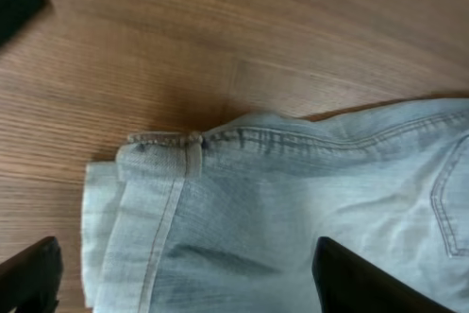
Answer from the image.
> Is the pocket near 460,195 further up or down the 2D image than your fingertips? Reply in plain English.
In the 2D image, the pocket near 460,195 appears further up.
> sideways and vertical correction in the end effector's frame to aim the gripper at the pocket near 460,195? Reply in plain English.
Shift 27.1 centimeters to the right and 10.7 centimeters down.
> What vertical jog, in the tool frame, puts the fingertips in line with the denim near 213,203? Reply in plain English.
In the gripper frame, the vertical correction needed to align with the denim near 213,203 is 6.1 centimeters down.
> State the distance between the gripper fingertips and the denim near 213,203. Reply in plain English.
approx 12.2 centimeters
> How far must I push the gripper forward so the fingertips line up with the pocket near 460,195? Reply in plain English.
Something like 17.9 centimeters.
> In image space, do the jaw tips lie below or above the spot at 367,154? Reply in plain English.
The jaw tips appear below the spot at 367,154 in the photo.
